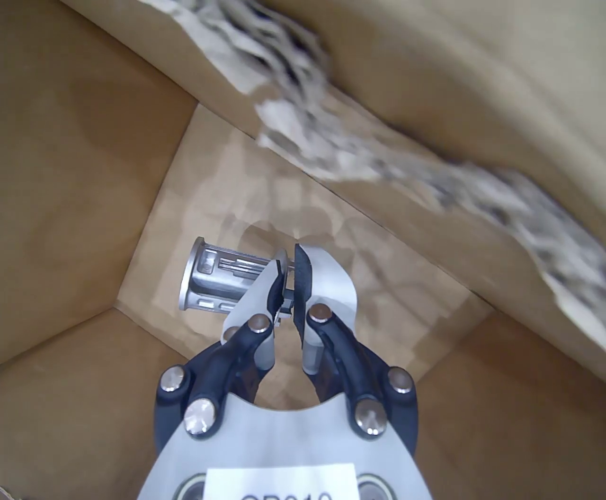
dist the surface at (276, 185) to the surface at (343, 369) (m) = 0.155
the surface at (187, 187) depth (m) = 0.205
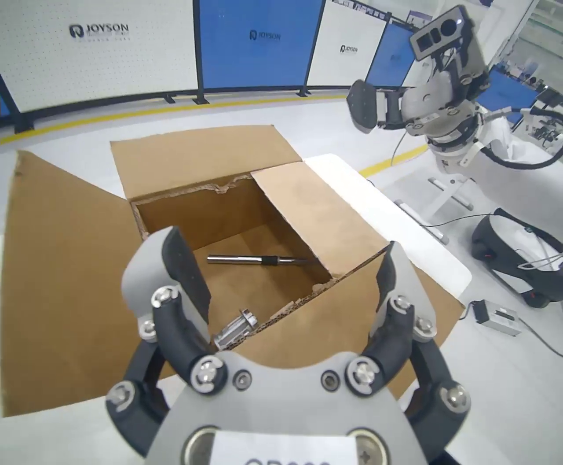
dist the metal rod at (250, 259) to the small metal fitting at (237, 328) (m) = 0.144
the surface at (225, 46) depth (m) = 1.958
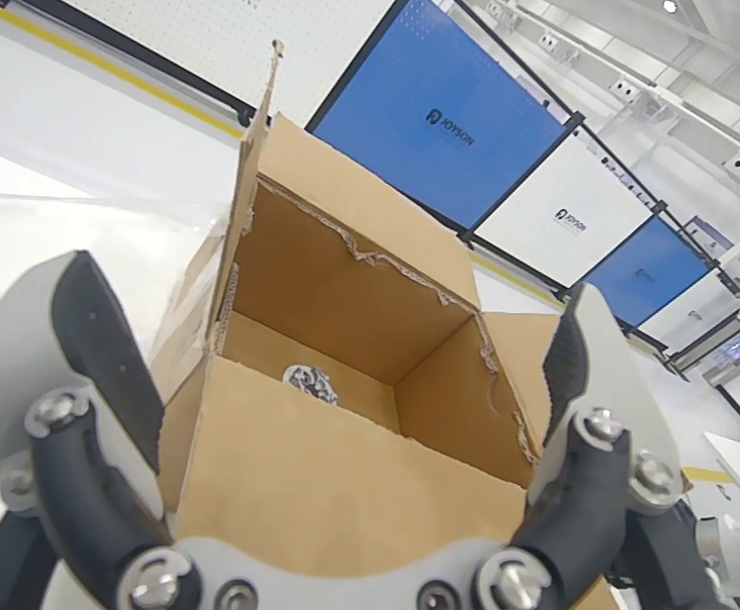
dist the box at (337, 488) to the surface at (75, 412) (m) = 0.175
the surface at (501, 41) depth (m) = 2.500
